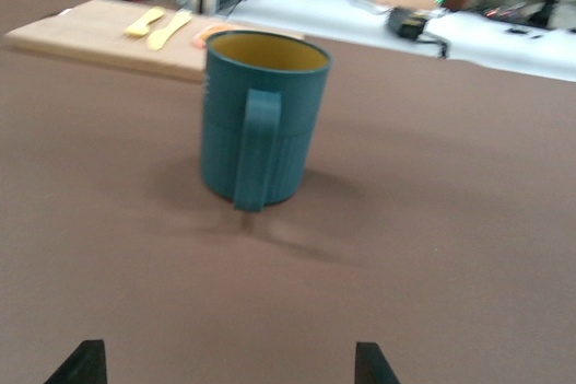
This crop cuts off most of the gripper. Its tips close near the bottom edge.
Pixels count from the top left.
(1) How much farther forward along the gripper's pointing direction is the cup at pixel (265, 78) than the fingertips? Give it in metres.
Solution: Around 0.082 metres
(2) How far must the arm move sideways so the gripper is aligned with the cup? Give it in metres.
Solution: Right 0.015 metres
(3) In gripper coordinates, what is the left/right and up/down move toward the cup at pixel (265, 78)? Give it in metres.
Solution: Right 0.015 metres / up 0.126 metres
